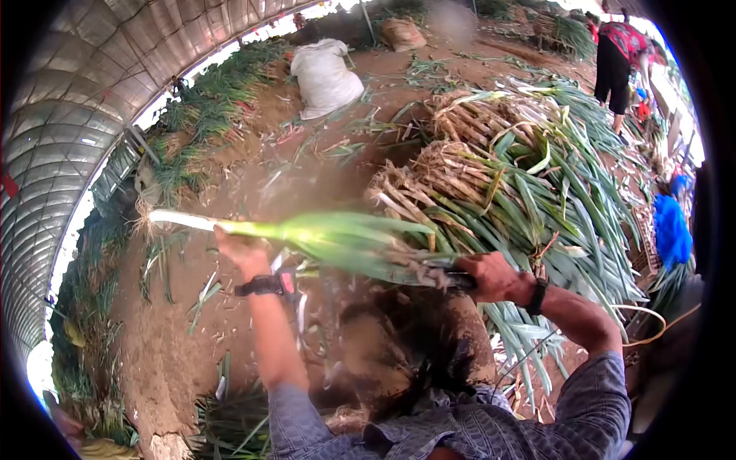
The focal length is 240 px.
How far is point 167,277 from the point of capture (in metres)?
1.474

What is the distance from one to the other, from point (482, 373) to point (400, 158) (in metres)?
1.175

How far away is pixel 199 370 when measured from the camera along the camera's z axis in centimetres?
97.2

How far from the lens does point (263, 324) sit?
0.357m

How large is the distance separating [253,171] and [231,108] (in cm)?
73.5

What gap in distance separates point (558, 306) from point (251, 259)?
0.551m

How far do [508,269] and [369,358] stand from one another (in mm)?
343

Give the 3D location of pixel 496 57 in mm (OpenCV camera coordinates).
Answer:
(1671, -1897, 1855)

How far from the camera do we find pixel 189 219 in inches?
16.70

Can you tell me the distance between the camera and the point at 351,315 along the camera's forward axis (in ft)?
1.700

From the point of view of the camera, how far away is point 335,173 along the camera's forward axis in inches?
56.50

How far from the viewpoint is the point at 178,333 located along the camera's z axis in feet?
3.773

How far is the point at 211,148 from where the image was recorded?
1.753m

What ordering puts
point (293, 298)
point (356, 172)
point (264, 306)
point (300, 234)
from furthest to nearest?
point (356, 172), point (300, 234), point (293, 298), point (264, 306)

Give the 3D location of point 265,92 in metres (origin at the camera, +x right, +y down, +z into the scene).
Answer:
(-0.790, -1.160, 1.795)

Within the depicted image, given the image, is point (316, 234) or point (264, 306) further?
point (316, 234)

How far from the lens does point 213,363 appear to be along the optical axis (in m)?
0.989

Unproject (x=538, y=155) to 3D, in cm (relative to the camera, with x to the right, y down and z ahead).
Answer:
(64.6, -22.6, 60.7)

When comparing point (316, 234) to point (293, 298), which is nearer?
point (293, 298)

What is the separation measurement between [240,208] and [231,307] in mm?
753

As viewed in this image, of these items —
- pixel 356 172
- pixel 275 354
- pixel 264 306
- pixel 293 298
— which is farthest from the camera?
pixel 356 172

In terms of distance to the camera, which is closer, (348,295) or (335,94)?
(348,295)

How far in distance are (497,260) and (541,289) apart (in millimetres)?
104
